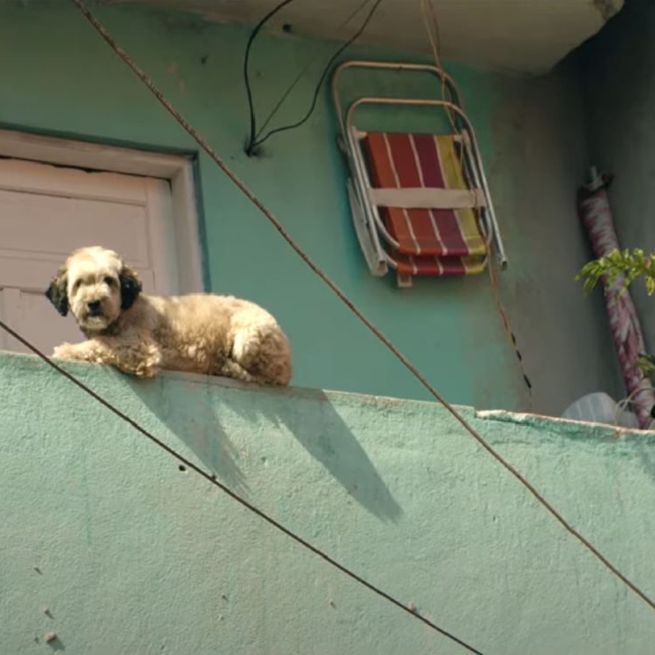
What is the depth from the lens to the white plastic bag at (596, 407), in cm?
951.6
